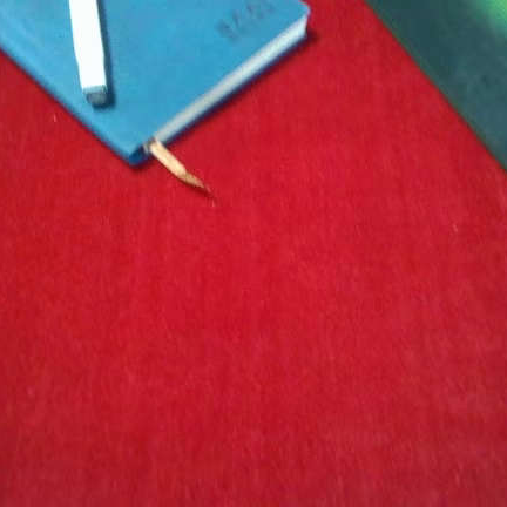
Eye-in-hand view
To line up on the pen seen at (86, 26), the camera view shows the gripper should go up.
In this image, the depth of the pen seen at (86, 26) is roughly 42.6 centimeters.
For the fingers to line up with the pen seen at (86, 26), the hand should shift 9.8 centimeters left.
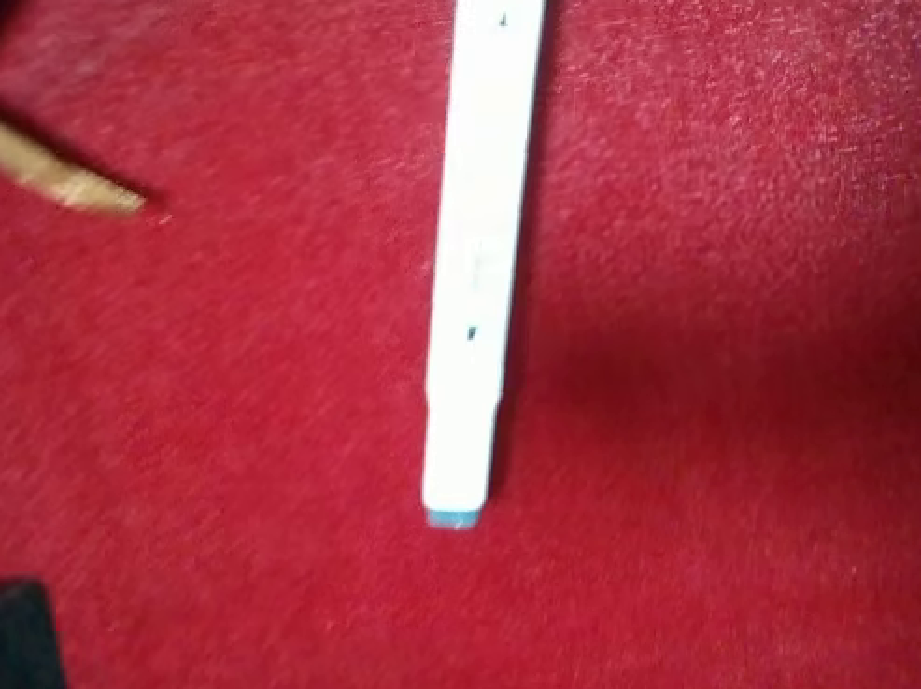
To line up on the orange ribbon bookmark seen at (36, 167), the camera view shows the gripper should go up.
In this image, the depth of the orange ribbon bookmark seen at (36, 167) is roughly 22.0 centimeters.
For the fingers to line up with the pen seen at (479, 215), the hand should shift 0.4 centimeters left.
